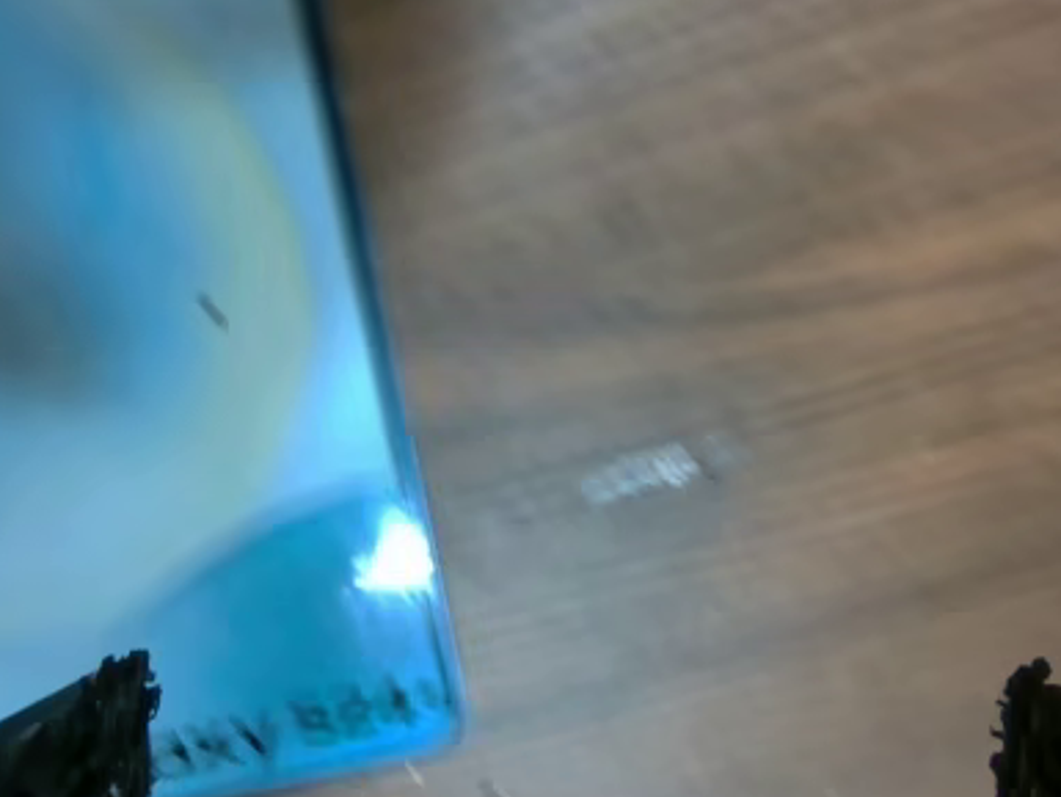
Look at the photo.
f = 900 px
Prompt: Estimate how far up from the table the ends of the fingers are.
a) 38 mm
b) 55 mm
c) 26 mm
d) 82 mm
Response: b

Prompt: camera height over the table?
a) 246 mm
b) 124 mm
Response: b

